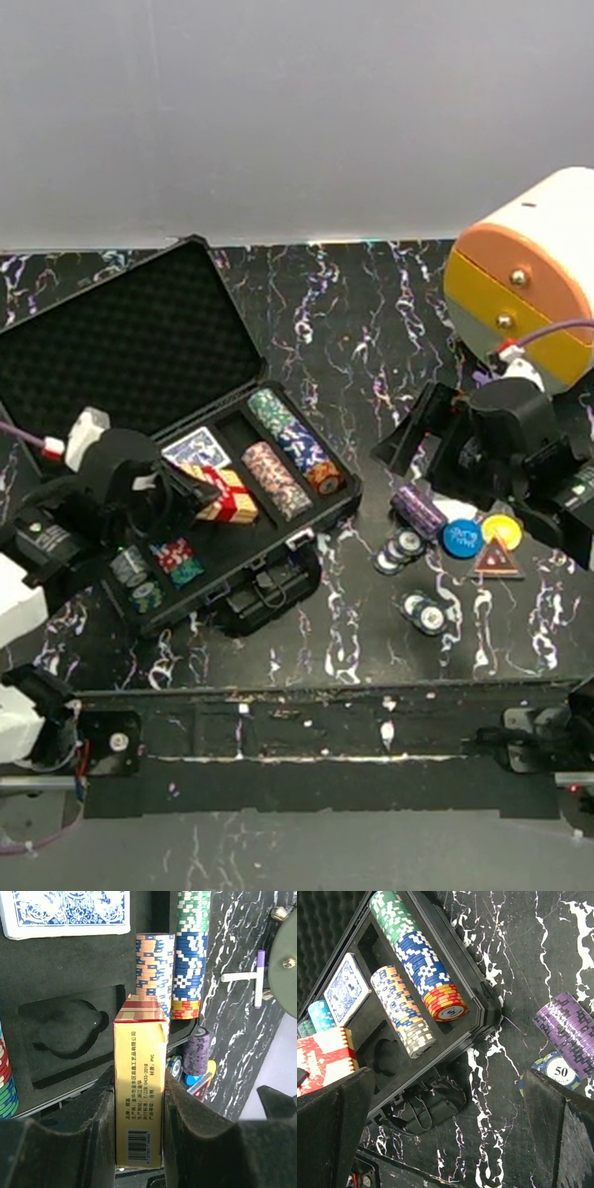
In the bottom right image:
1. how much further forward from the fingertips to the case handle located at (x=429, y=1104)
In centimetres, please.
Approximately 7.8 centimetres.
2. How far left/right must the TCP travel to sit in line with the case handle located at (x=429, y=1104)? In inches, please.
1.2 inches left, more or less.
